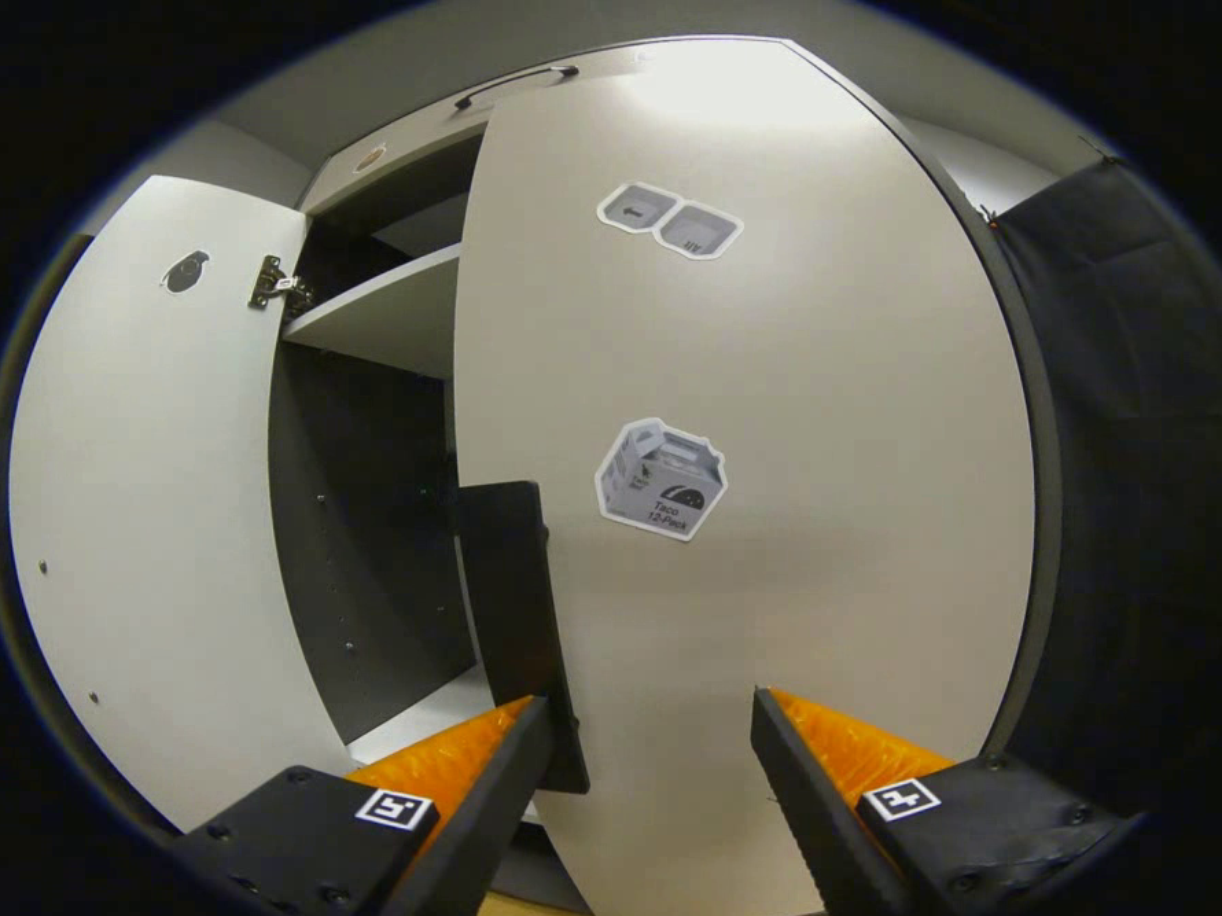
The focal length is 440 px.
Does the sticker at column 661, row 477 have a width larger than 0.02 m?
yes
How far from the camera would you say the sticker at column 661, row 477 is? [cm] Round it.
Maybe 16 cm.
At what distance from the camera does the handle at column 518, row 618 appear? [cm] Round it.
Roughly 14 cm.
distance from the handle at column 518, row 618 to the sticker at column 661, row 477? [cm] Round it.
About 7 cm.
